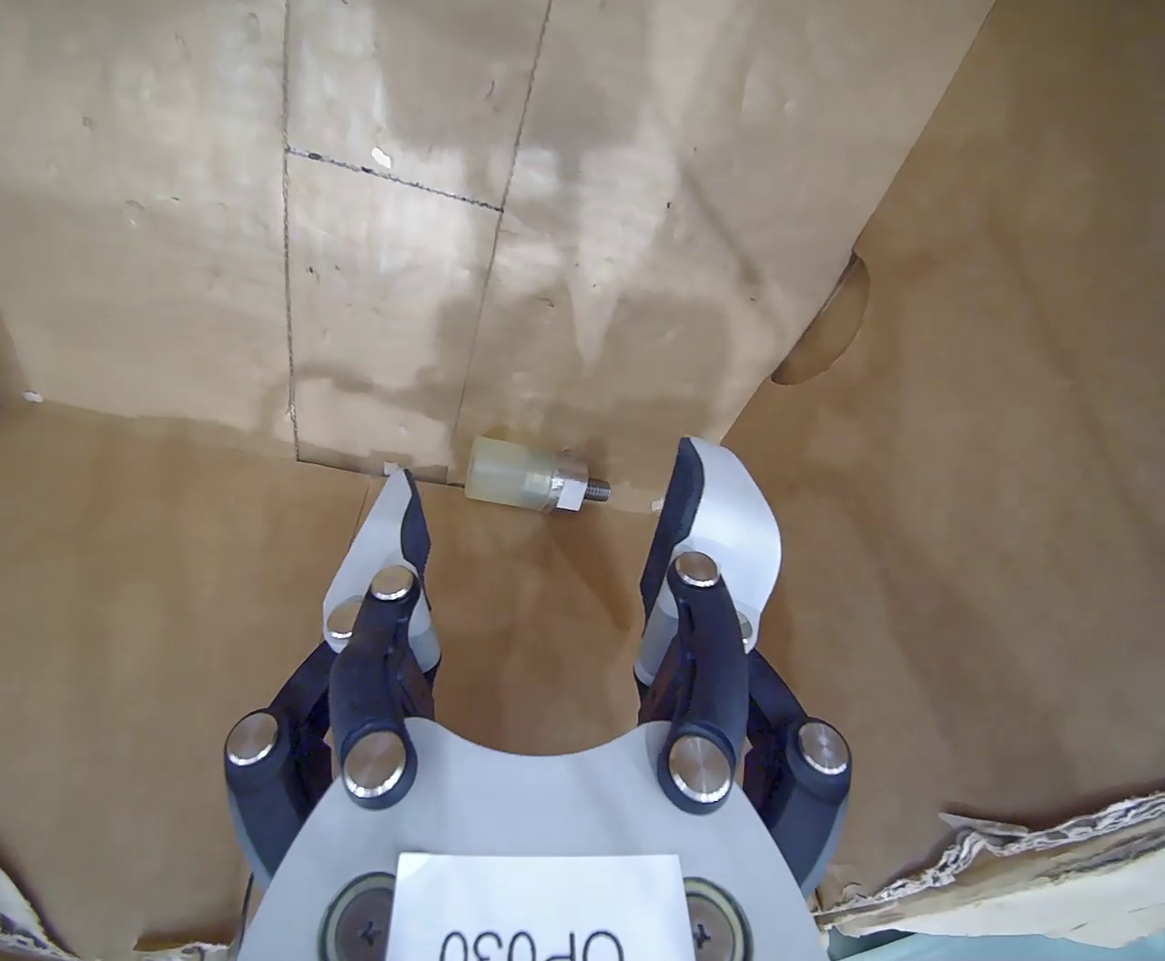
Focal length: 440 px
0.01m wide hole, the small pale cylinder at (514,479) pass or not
no
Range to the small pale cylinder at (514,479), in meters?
0.172m
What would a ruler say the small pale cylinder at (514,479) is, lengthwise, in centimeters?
6.1cm
